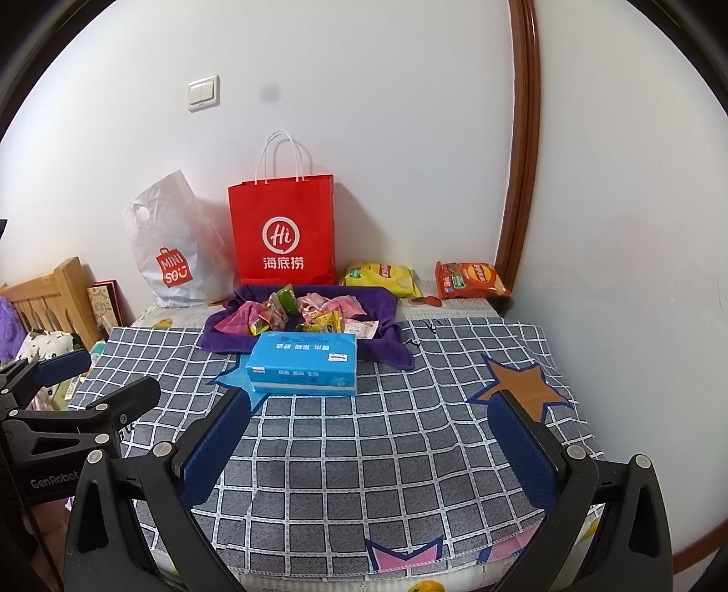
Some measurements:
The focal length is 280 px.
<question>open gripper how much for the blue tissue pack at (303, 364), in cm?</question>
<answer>Something like 9.2 cm.</answer>
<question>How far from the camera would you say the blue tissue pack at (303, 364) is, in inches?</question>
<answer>14.4 in.</answer>
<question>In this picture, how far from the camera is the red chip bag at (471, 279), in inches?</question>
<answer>26.6 in from the camera.</answer>
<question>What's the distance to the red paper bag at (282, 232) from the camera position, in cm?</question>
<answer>Roughly 56.5 cm.</answer>
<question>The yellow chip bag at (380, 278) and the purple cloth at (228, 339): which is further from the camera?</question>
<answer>The more distant is the yellow chip bag.</answer>
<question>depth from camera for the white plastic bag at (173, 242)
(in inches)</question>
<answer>Looks like 19.4 in.</answer>
